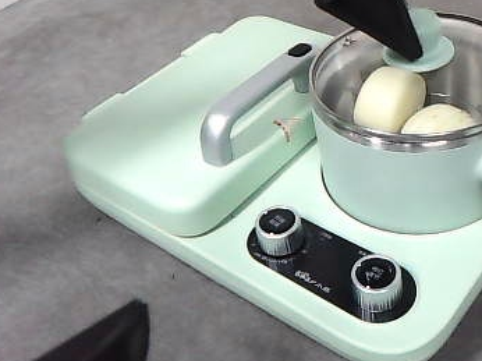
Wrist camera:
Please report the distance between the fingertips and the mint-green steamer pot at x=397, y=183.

30.3 cm

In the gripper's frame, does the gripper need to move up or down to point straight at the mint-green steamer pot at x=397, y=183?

down

